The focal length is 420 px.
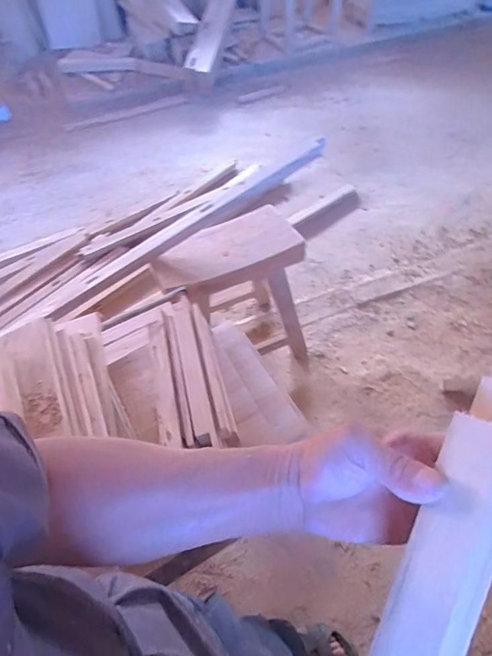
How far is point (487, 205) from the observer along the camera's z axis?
2.153m

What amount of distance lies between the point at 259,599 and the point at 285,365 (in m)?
0.757

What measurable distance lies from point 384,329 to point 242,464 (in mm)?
1482

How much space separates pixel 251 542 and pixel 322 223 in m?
1.514

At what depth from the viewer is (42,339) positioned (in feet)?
2.344

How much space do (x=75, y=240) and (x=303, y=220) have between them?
1122 millimetres

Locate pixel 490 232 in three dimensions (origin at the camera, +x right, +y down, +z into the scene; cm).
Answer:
(118.3, -45.9, 205.1)

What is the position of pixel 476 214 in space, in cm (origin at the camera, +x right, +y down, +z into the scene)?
(116.0, -57.2, 213.4)

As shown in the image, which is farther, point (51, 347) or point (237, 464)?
point (51, 347)

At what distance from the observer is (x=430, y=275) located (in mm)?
1893

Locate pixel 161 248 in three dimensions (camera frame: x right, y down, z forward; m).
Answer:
(-0.250, -0.236, 1.257)

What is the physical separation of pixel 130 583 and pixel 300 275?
62.50 inches

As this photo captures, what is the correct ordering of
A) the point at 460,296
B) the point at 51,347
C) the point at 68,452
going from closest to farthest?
the point at 68,452 → the point at 51,347 → the point at 460,296

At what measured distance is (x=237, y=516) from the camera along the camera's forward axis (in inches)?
12.58

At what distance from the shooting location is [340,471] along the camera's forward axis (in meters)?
0.293

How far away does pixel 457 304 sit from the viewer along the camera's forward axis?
5.828 feet

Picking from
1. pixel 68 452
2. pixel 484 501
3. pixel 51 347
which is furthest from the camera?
pixel 51 347

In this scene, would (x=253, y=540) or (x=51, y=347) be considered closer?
(x=51, y=347)

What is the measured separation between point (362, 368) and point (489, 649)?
0.857 metres

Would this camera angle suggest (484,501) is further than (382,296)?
No

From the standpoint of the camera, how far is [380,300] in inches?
70.85

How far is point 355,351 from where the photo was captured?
1.623m

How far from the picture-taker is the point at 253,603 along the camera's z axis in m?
1.167
